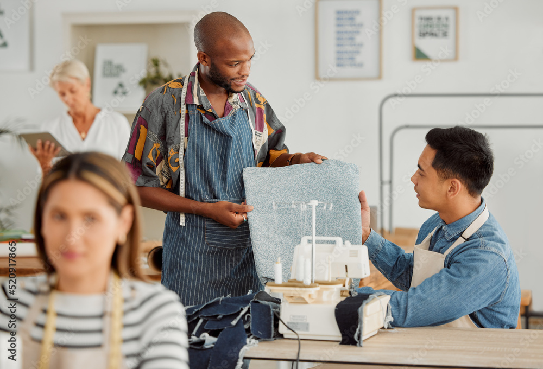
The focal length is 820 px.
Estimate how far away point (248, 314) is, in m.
2.427
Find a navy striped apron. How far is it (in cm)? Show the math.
Location: (204, 237)
Endpoints: (202, 303), (220, 119)
Size in pixels = √((220 - 202)² + (303 - 119)²) = 185 px
True size ≈ 62.6 cm
Depth = focal length × true size / size in pixels = 820 × 62.6 / 185 = 277.5 cm
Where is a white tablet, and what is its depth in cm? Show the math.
Location: (43, 139)
Endpoints: (20, 133), (70, 152)
Size in pixels = √((70 - 20)² + (152 - 133)²) = 53 px
True size ≈ 25.9 cm
Depth = focal length × true size / size in pixels = 820 × 25.9 / 53 = 400.7 cm
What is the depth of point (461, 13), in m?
5.210
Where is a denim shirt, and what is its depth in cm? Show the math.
Location: (459, 277)
Endpoints: (358, 289), (518, 279)
Size in pixels = √((518 - 358)² + (289 - 279)²) = 160 px
True size ≈ 48.5 cm
Depth = focal length × true size / size in pixels = 820 × 48.5 / 160 = 248.6 cm
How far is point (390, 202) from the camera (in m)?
5.336
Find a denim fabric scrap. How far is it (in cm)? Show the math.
Location: (295, 218)
Endpoints: (251, 237), (358, 175)
Size in pixels = √((358 - 251)² + (237 - 175)²) = 124 px
True size ≈ 41.9 cm
Depth = focal length × true size / size in pixels = 820 × 41.9 / 124 = 277.1 cm
